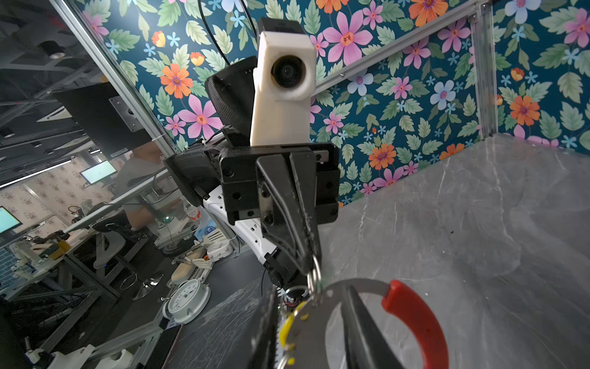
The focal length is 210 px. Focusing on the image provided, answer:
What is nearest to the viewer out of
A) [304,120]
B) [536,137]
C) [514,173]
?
[304,120]

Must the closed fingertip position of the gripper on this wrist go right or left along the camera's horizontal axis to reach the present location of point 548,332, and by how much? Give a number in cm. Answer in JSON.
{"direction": "right", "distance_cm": 34.5}

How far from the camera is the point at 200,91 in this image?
2.081 ft

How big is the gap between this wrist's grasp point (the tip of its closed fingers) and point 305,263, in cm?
1.5

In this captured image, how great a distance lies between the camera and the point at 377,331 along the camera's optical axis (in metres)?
0.068

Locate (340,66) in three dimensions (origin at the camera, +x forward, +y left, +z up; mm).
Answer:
(648, -98, 325)

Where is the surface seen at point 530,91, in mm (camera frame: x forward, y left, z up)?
(583, -623, 229)

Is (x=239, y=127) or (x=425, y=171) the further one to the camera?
(x=425, y=171)

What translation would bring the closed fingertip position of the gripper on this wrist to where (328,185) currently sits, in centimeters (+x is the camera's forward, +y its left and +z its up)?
(9.9, -1.9, 4.4)

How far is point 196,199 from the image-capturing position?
0.458 metres

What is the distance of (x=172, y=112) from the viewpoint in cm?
64.6

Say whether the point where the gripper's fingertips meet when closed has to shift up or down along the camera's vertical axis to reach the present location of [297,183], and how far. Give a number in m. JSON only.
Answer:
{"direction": "up", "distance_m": 0.047}

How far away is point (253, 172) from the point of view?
159 millimetres

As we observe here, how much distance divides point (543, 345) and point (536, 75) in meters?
0.613

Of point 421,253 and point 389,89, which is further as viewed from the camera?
point 389,89

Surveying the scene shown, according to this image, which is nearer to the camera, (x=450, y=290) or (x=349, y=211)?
(x=450, y=290)

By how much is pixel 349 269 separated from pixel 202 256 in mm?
641

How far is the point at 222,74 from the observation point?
0.647 ft

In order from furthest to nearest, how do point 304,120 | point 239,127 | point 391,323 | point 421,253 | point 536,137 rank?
point 536,137 > point 421,253 > point 391,323 > point 239,127 > point 304,120

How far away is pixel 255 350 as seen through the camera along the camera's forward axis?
2.39 inches

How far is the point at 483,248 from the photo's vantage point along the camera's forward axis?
1.407 feet

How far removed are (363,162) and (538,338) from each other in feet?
1.871

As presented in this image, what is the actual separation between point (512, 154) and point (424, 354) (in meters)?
0.732

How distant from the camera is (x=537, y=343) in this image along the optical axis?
0.962ft

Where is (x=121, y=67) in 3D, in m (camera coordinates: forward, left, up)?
(0.586, 0.533, 0.292)

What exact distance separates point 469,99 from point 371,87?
356 millimetres

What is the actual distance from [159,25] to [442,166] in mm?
934
